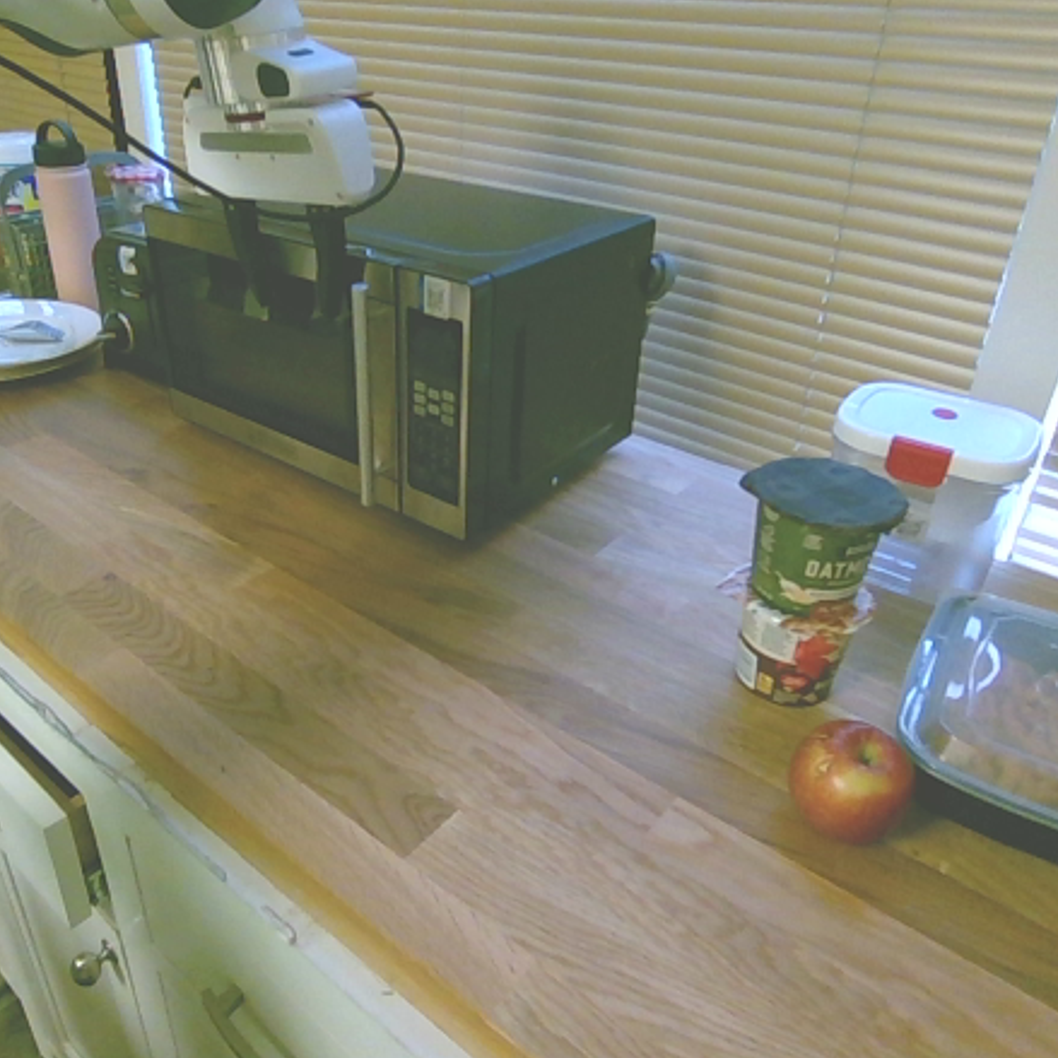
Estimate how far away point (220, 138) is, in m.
0.791
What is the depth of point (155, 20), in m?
0.625
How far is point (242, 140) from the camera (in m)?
0.774
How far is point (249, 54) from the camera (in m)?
0.697
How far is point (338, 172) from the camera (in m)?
0.709
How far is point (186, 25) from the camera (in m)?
0.627
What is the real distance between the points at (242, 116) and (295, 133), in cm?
4.6
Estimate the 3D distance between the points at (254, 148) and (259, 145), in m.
0.005
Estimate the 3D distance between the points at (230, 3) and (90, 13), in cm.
9.3
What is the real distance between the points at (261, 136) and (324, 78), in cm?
8.9
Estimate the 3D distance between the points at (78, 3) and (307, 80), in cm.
15.5
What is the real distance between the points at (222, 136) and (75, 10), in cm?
16.5
